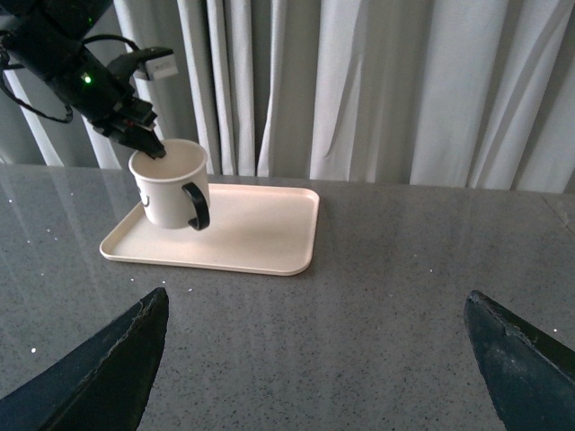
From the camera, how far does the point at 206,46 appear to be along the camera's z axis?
605 millimetres

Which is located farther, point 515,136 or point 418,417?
point 515,136

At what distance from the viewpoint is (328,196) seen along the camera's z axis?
65.5cm

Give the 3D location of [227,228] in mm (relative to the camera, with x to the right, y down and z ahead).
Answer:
(-95, 14, 567)

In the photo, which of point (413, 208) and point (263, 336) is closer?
point (263, 336)

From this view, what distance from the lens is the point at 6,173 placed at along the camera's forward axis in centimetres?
77.1

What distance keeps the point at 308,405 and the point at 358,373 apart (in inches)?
2.39

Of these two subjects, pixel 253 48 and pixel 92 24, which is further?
pixel 253 48

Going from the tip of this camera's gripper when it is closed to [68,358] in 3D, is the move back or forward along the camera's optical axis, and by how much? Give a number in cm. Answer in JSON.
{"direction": "back", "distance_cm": 3.1}

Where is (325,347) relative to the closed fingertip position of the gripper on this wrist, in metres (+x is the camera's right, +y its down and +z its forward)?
(0.032, 0.113, 0.275)

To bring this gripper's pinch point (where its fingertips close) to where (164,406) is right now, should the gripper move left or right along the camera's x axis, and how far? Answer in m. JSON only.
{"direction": "left", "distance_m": 0.120}

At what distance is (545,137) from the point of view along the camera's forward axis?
1.930 feet

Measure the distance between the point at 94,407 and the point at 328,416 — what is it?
0.29 meters

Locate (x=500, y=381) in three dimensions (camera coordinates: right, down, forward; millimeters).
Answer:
(51, 39, 85)

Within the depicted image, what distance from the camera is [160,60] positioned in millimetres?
412

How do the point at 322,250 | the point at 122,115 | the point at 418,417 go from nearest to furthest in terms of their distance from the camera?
the point at 418,417 → the point at 122,115 → the point at 322,250

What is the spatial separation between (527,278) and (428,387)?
0.23 meters

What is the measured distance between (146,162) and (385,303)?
1.123ft

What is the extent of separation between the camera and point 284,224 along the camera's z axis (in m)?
0.57

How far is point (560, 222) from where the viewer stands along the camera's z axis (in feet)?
1.86

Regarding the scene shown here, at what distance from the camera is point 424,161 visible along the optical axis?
0.65 metres

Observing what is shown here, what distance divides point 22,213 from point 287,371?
56.4 cm

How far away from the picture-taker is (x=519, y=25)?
0.50 m

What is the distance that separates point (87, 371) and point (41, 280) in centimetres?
50.2

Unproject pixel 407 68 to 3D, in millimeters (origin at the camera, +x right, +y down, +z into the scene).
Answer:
(195, -246, 579)

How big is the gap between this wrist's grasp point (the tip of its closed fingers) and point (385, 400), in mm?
280

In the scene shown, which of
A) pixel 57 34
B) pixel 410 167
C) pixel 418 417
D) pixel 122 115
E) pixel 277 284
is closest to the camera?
pixel 418 417
